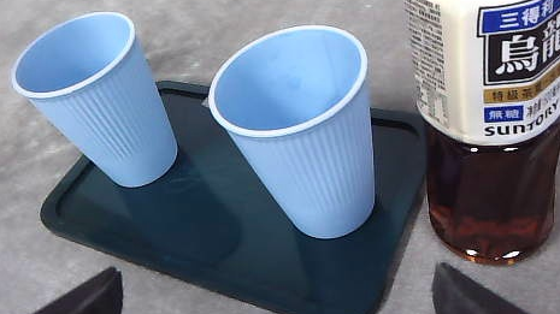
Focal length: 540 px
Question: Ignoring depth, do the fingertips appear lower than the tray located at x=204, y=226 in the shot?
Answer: Yes.

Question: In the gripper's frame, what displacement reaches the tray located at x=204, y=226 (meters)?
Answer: It's 0.049 m to the left, 0.103 m down and 0.213 m forward in the gripper's frame.

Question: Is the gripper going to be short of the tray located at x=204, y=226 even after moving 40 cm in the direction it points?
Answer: no

